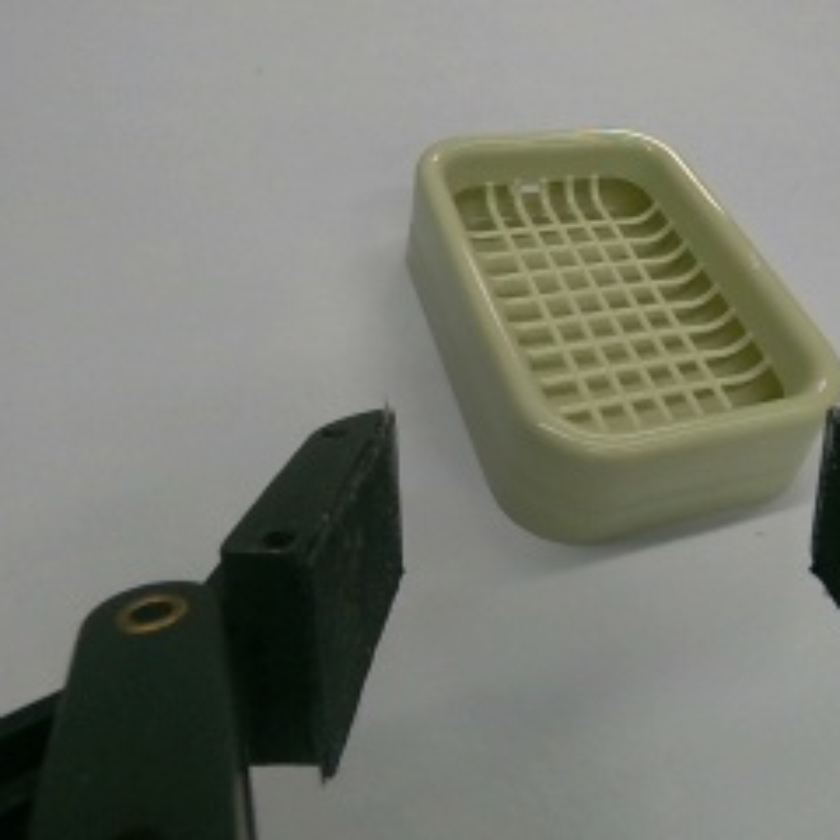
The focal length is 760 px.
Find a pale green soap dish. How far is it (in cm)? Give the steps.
Location: (645, 372)
Edge pixels: (453, 377), (761, 261)
Size in the image = sqrt((761 - 453)^2 + (377 - 261)^2) = 329 px
Real size ≈ 8.9 cm
Depth = focal length * real size / size in the image = 760 * 8.9 / 329 = 20.6 cm
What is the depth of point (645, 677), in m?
0.161
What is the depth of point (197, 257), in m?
0.223
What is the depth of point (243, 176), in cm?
25.0
